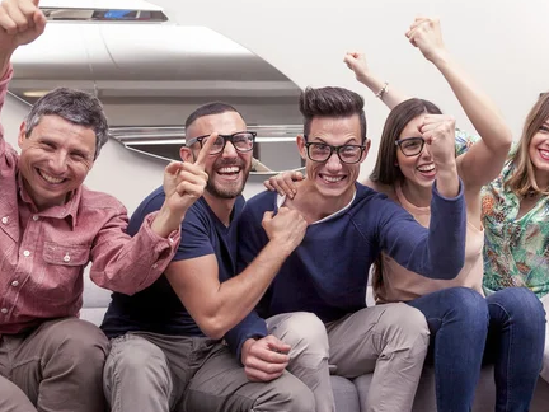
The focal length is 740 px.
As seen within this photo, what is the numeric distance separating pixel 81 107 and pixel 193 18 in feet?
4.23

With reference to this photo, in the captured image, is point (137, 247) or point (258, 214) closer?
point (137, 247)

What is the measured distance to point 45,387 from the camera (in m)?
1.54

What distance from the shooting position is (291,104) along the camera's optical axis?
2941mm

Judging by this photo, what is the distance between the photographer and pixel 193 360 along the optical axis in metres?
1.73

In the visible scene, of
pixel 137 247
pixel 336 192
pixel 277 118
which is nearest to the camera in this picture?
pixel 137 247

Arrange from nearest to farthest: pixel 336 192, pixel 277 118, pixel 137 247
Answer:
pixel 137 247, pixel 336 192, pixel 277 118

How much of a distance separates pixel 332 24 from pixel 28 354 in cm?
198

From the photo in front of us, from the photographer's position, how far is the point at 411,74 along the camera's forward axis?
3.15m

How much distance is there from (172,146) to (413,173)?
3.62 feet

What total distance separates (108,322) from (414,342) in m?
0.74

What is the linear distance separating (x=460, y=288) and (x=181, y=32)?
1585mm

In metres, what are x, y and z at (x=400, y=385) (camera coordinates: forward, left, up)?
(1.71, -0.30, -0.42)

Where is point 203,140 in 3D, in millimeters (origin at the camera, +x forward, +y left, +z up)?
(1824, 173, 161)

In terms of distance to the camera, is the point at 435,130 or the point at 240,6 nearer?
the point at 435,130

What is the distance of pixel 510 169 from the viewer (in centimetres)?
225

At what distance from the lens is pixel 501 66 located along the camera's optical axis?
3.30 meters

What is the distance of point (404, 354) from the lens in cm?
171

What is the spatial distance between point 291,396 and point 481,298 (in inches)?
21.4

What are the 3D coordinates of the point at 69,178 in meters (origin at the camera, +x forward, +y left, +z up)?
(1.68, 0.46, 0.06)

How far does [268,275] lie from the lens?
1.63 meters

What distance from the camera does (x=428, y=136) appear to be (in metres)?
1.53

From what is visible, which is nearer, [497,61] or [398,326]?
[398,326]
